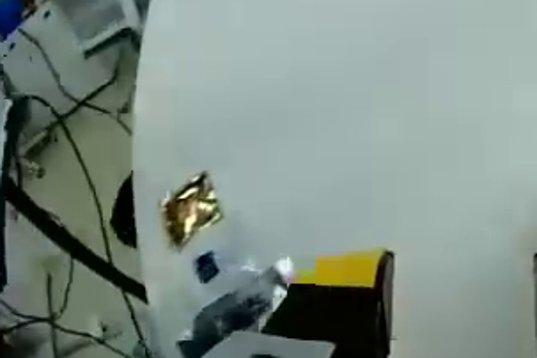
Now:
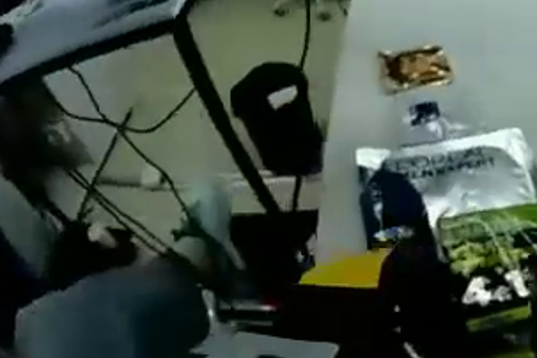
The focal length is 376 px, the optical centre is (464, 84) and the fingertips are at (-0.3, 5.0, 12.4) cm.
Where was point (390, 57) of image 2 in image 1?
[169, 204]
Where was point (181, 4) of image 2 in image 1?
out of view
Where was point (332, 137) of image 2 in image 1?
[151, 314]
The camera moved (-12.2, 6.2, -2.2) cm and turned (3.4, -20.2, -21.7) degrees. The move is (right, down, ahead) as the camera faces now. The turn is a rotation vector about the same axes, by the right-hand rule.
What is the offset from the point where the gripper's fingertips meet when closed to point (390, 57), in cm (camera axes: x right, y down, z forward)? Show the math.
Match in image 1: (169, 204)
Lens distortion: too large to triangulate
Depth by eye: about 35.0 cm
Right of the camera = (x - centre x) * depth / focal length = (390 - 464) * 35.0 / 376 = -6.9 cm
Down from the camera = (y - centre y) * depth / focal length = (57 - 84) * 35.0 / 376 = -2.5 cm
Offset = (right, down, depth) - fingertips = (-6.9, -2.5, 35.0) - (-0.3, 5.0, 12.4) = (-6.6, -7.5, 22.6) cm
Between the fingers? no
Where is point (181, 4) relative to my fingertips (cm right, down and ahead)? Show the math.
Match in image 1: out of view, so can't triangulate
Depth by eye: about 19.6 cm
Right of the camera: about -19.0 cm
Down from the camera: about -5.4 cm
Offset = (right, down, depth) - fingertips = (-19.0, -5.4, 19.6) - (-0.3, 5.0, 12.4) = (-18.7, -10.4, 7.2) cm
Between the fingers? no
